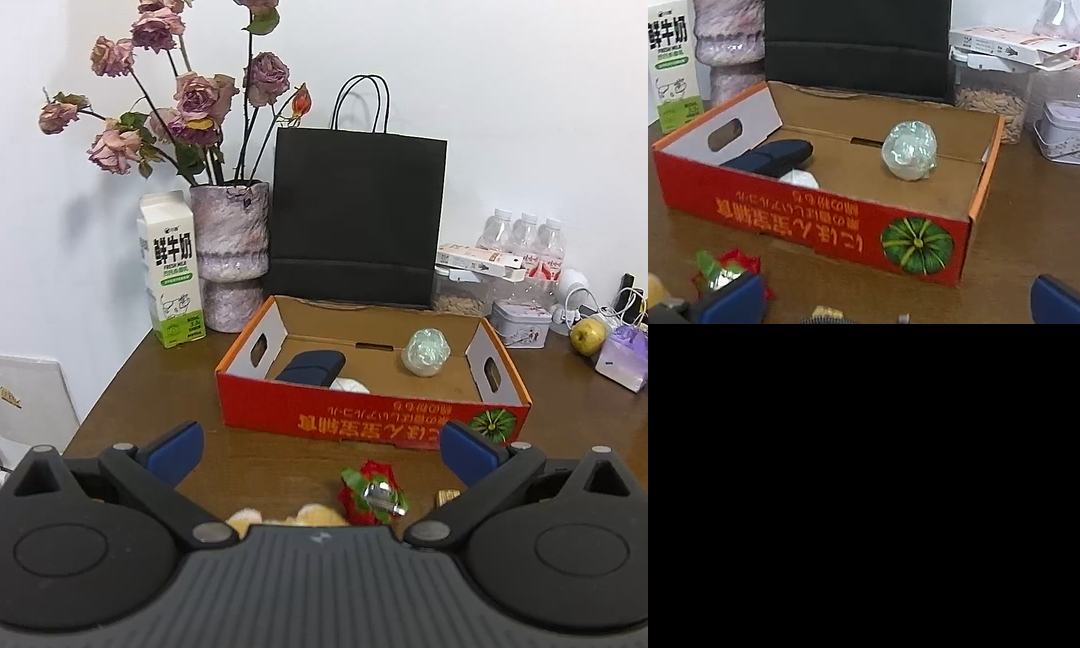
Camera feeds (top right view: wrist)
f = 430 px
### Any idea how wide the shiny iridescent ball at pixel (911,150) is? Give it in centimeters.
6.1 cm

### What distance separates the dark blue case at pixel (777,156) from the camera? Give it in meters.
0.452 m

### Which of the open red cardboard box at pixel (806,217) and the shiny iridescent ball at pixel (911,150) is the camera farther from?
the shiny iridescent ball

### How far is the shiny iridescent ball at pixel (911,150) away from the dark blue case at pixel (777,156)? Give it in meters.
0.145 m

